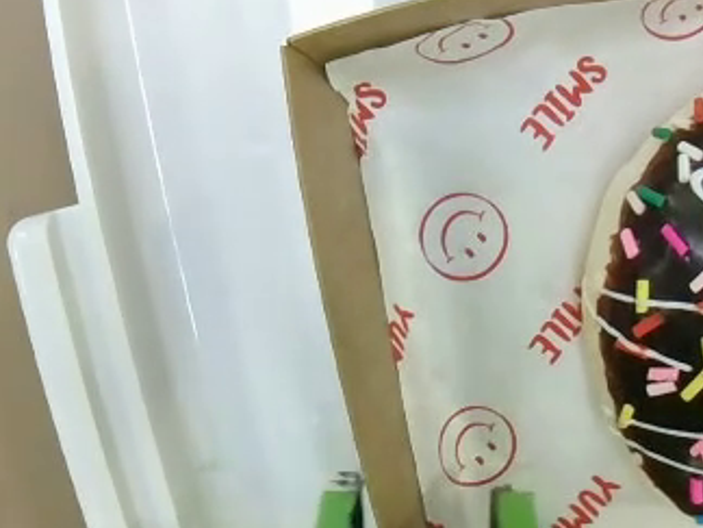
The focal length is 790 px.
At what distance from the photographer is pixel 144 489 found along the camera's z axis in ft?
0.494

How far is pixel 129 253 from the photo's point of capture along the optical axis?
150mm

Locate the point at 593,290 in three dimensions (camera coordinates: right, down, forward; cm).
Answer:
(4.4, 0.4, 13.8)

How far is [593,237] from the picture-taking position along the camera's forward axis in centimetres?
14.5

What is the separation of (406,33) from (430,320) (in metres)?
0.057

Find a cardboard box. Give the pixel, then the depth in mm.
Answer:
(317, 211), 135 mm

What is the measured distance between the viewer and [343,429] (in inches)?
6.36

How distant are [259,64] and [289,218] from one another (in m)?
0.031

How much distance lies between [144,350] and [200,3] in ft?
0.229

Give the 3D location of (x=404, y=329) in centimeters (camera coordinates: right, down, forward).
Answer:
(1.1, 1.3, 15.8)

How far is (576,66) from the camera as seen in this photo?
149mm

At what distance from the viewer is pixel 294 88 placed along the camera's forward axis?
0.425 feet

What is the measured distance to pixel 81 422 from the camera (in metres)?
0.146

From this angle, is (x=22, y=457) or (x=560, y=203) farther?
(x=22, y=457)

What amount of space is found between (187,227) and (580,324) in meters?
0.082

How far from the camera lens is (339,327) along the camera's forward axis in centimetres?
13.6

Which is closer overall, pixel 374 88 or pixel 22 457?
pixel 374 88
